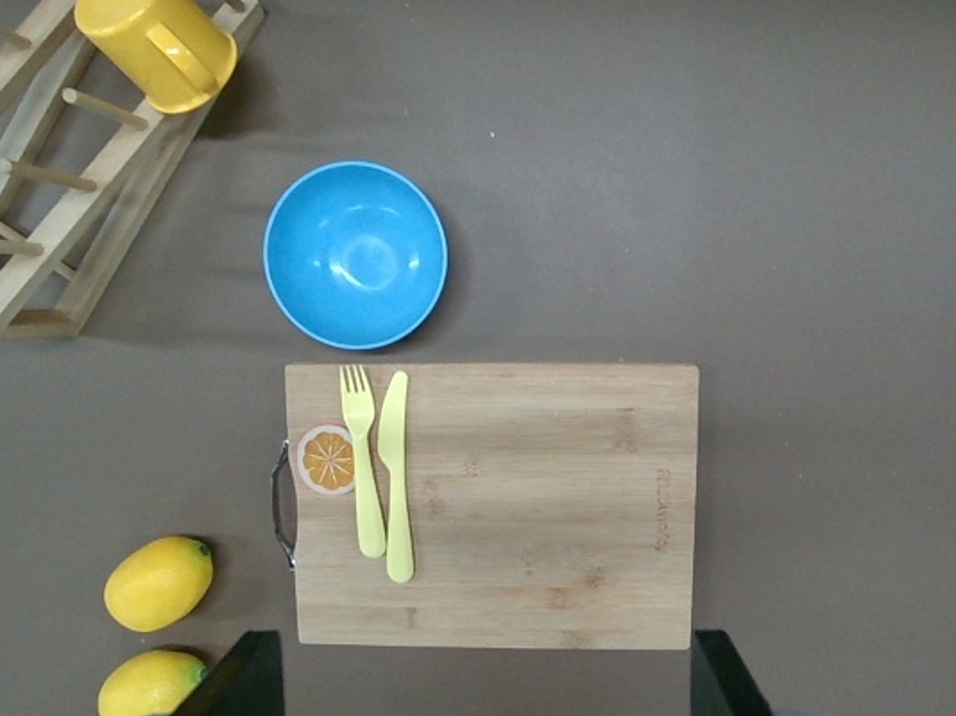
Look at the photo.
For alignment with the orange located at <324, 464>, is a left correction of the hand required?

yep

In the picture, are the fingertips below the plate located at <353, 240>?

Yep.

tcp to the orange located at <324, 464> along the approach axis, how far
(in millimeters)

388mm or so.

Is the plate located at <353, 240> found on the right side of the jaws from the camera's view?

nope

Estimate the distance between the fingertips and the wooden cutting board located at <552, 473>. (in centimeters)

My estimate: 38.9cm.

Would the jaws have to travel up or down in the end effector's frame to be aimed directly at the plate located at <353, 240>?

Go up.

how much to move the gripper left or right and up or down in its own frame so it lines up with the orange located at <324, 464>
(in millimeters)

It's 156mm left and 37mm down.

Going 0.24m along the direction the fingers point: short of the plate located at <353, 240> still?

yep

